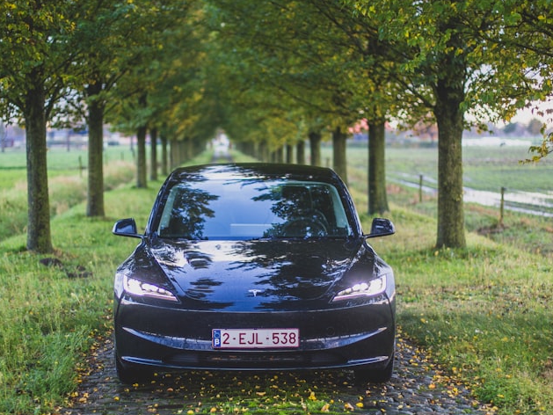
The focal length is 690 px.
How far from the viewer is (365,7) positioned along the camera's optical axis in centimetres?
829

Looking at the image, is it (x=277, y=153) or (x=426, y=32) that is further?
(x=277, y=153)

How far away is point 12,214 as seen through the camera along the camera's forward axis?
20.3 metres

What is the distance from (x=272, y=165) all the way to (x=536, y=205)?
2097cm

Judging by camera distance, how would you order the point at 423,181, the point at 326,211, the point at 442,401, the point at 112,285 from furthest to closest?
the point at 423,181, the point at 112,285, the point at 326,211, the point at 442,401

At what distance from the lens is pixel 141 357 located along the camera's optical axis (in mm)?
5265

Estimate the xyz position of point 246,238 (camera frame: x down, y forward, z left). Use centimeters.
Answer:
(29, 629, 27)

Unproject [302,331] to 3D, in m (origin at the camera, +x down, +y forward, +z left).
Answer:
(0.93, 5.13, -0.20)

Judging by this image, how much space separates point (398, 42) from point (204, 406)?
862 centimetres

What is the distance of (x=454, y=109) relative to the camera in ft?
42.5

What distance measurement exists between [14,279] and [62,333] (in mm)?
3461

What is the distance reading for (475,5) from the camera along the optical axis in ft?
23.6

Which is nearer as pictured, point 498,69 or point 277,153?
point 498,69

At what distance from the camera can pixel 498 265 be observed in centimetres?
1133

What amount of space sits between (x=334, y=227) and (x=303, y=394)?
5.74 feet

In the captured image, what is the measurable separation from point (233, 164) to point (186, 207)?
1063mm

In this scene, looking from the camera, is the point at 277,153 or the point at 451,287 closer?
the point at 451,287

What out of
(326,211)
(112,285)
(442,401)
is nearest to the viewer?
(442,401)

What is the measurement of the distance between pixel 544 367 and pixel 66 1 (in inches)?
286

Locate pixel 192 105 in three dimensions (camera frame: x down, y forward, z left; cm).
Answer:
(-532, 3586, 440)

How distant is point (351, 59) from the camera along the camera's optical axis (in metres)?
14.3

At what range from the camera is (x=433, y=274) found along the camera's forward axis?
35.5ft

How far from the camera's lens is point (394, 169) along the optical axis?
59134mm
